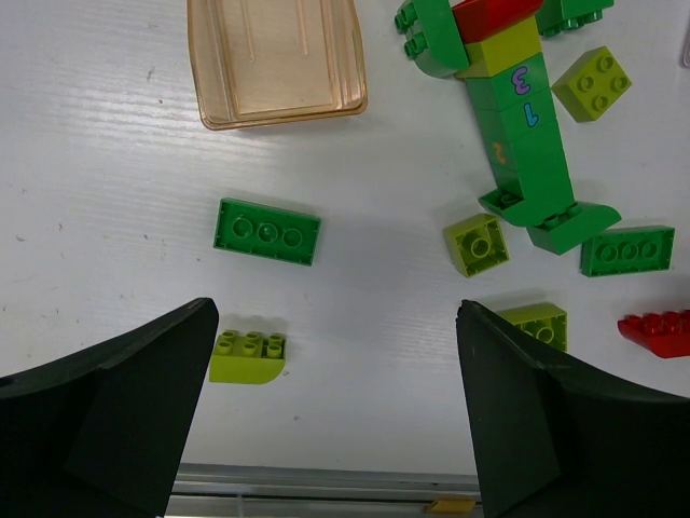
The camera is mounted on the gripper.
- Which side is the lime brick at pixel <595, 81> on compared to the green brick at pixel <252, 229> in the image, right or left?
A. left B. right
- B.
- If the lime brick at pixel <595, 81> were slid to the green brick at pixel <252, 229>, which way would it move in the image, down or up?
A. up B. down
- B.
